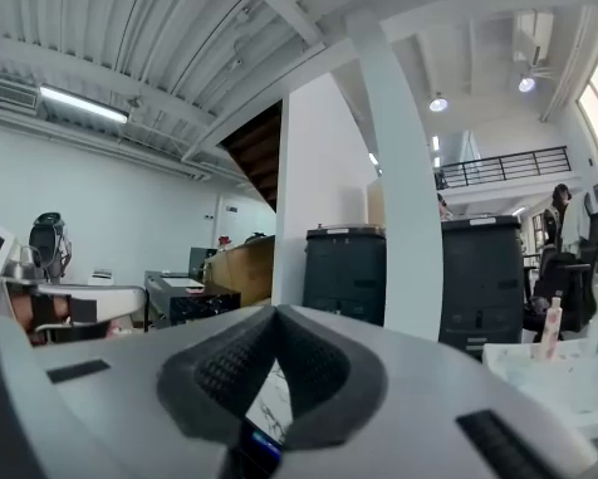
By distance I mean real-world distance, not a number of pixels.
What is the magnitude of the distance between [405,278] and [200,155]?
346.4cm

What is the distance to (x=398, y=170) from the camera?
2.429 feet

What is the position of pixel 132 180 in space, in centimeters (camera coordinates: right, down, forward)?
(-301.8, -99.3, 255.4)

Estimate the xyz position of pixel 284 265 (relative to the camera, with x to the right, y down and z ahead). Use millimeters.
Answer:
(-105, 199, 1421)

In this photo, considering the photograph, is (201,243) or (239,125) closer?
(239,125)

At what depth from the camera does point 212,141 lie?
2.329 m

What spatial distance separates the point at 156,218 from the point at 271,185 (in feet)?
7.491

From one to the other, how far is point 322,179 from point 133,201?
3277 millimetres

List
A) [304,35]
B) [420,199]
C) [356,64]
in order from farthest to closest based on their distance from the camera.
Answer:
[356,64], [304,35], [420,199]

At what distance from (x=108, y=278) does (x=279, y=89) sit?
364.4cm

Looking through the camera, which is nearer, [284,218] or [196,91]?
[284,218]

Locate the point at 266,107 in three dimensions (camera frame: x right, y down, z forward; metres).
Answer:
(-0.321, -1.430, 1.733)

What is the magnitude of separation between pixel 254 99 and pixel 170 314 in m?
2.050

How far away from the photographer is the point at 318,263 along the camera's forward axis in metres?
1.247

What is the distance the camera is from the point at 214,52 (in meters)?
1.169

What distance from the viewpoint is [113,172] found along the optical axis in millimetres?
2282

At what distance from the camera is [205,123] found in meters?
2.049

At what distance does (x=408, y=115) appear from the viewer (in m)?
0.704

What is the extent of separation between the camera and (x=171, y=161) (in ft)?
9.156

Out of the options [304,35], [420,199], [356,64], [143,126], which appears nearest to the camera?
[420,199]

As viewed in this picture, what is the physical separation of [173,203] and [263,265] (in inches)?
110.61

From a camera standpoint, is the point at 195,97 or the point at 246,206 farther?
the point at 246,206

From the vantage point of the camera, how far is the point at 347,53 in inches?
42.39
